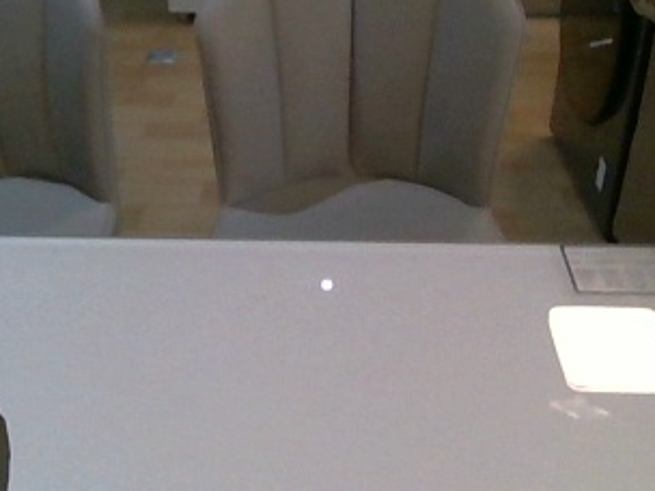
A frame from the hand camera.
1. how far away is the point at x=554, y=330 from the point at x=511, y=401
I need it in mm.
~100 mm
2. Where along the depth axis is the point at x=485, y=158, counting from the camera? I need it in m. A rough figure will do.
It's roughly 1.19 m from the lens.
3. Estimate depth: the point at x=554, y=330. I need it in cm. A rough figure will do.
Looks like 71 cm.
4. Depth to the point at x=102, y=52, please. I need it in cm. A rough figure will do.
120 cm or so.
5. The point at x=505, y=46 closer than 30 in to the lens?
No.
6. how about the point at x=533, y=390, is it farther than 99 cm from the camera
No.
